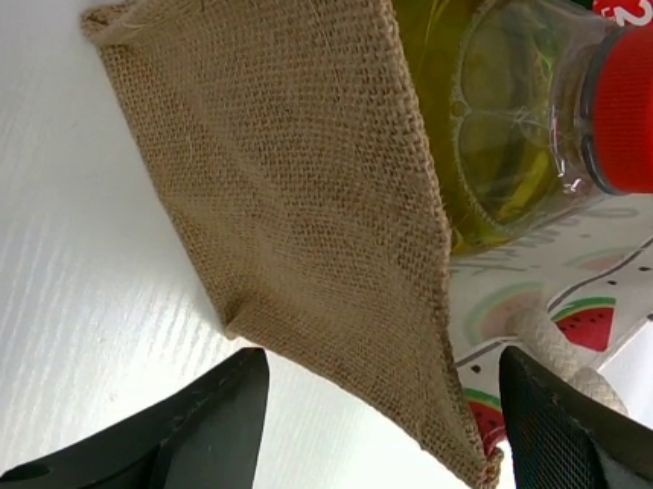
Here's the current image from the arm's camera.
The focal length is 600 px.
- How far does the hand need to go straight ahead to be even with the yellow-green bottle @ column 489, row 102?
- Approx. 2.3 centimetres.
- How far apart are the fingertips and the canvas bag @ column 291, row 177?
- Approx. 5.8 centimetres.
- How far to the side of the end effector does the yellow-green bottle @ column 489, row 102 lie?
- 2.2 centimetres to the right.
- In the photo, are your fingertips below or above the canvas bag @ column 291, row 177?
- Below.
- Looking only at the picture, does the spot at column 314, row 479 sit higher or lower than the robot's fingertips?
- Lower.
